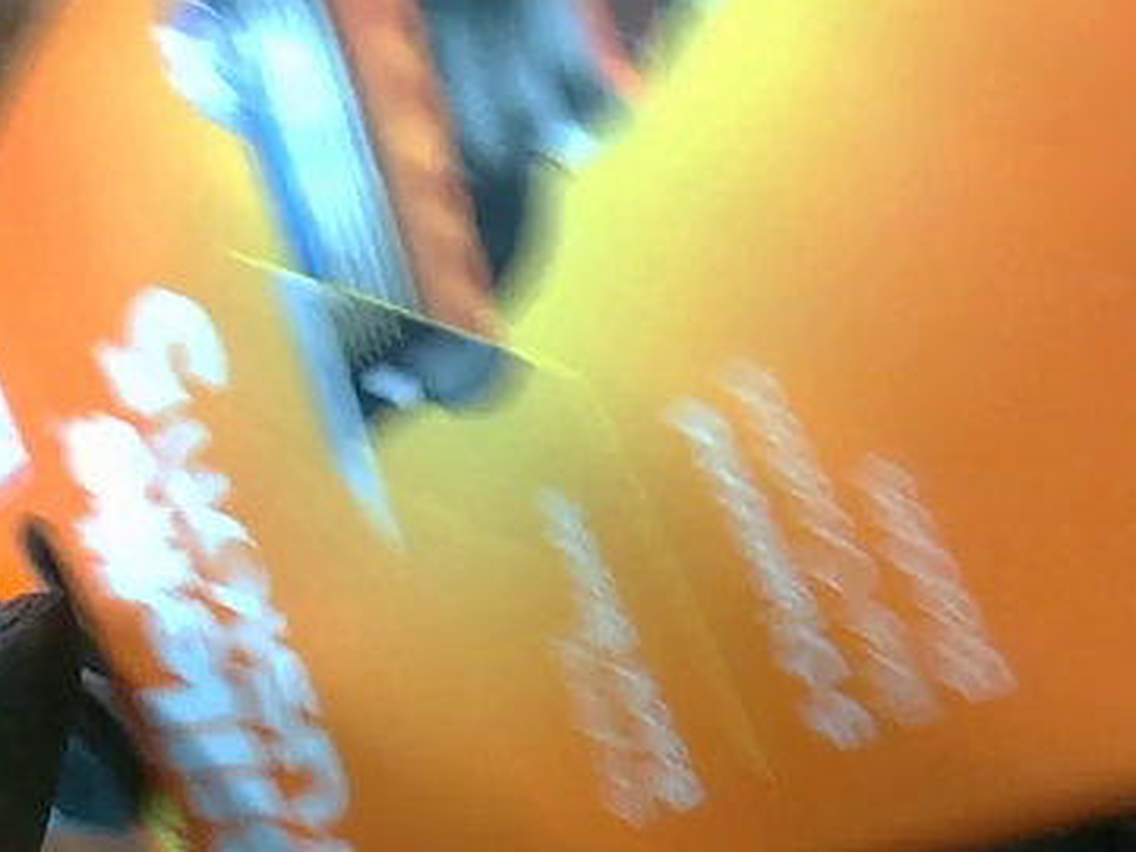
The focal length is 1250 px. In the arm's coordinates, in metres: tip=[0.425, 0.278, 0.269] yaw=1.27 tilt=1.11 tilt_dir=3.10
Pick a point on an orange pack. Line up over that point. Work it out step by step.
Orange pack: at (676, 313)
Where the gripper would land: (426, 616)
Gap right in the picture ≈ 0.050 m
Gap up in the picture ≈ 0.013 m
Picture right, in the arm's axes = (cos(yaw), sin(yaw)) = (cos(1.27), sin(1.27)) = (0.296, 0.955)
Picture up, in the arm's axes = (-sin(yaw), cos(yaw)) = (-0.955, 0.296)
Move = gap right × picture right + gap up × picture up = 0.050 × (0.296, 0.955) + 0.013 × (-0.955, 0.296) = (0.002, 0.052) m
Goal = tip + move = (0.425, 0.278) + (0.002, 0.052) = (0.427, 0.330) m
Length of the move = √(0.002² + 0.052²) = 0.052 m
Lined up before moving (within 0.02 m)? 0.052 ≥ 0.02, so no
